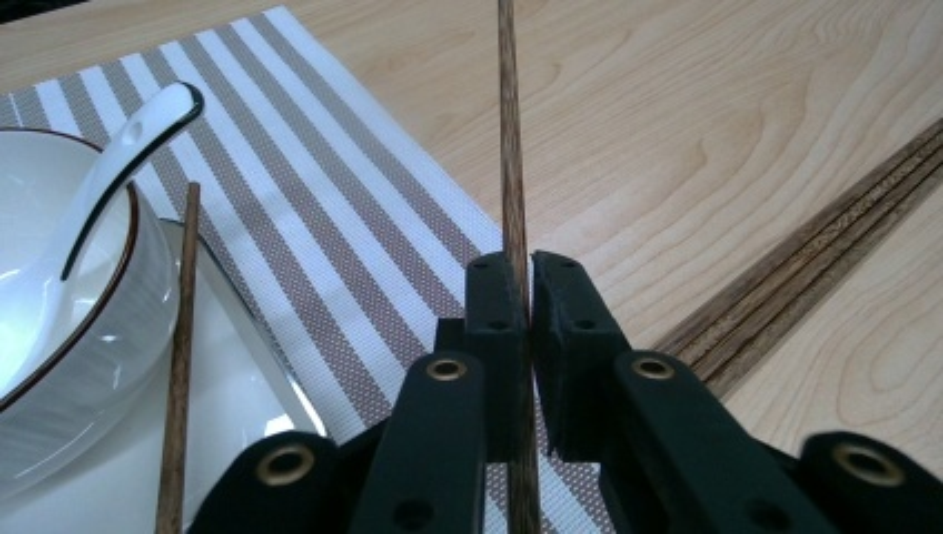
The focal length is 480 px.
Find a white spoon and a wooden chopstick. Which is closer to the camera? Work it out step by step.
White spoon: pixel (30, 290), depth ≈ 15.3 cm
Wooden chopstick: pixel (721, 339), depth ≈ 18.6 cm
Compare the depths: 15.3 < 18.6
Answer: white spoon
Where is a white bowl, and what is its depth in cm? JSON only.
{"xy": [76, 394], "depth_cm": 11.7}
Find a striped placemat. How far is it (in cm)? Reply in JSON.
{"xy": [345, 230], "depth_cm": 21.9}
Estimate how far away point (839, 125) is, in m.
0.264
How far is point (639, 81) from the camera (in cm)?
28.3
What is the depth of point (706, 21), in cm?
32.1
